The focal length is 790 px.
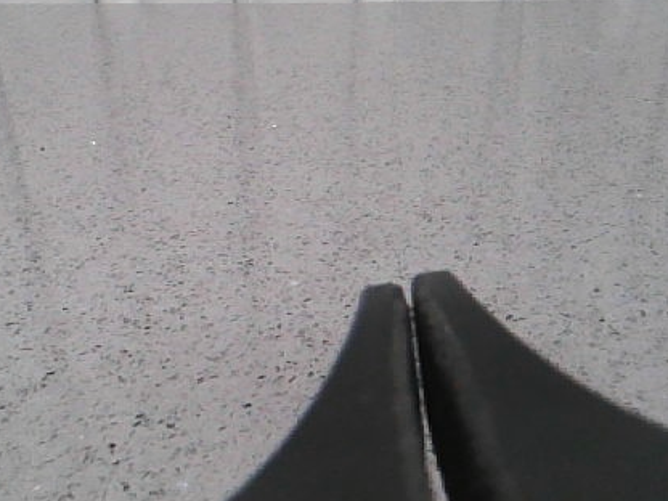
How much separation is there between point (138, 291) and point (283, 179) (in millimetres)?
113

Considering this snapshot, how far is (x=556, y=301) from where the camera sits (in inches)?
12.04

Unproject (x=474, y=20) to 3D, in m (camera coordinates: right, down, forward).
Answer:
(0.120, -0.197, 0.664)

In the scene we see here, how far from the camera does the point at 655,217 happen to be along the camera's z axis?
0.362 m

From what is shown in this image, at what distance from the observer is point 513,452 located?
68 mm

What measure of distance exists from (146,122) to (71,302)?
0.190m

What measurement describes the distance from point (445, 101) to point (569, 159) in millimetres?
108

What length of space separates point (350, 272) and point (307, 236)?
3.4cm

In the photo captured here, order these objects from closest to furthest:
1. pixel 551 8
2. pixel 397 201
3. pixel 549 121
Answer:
pixel 397 201 < pixel 549 121 < pixel 551 8

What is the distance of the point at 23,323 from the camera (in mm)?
298

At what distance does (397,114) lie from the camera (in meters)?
0.480

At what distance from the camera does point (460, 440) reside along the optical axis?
85 millimetres

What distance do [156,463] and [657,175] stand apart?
0.944 feet

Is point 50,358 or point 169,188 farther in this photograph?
point 169,188

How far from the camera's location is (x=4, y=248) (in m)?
0.346

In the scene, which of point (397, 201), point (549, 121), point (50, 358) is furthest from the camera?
point (549, 121)

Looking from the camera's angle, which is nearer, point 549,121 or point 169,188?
point 169,188

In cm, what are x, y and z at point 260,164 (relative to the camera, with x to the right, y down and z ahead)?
(-3.9, -4.5, 41.8)

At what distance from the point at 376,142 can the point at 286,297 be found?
0.161 m

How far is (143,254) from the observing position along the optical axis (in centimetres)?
33.9

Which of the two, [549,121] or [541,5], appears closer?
[549,121]

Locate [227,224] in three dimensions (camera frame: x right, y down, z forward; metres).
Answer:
(-0.048, -0.012, 0.361)

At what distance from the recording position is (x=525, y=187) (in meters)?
0.392
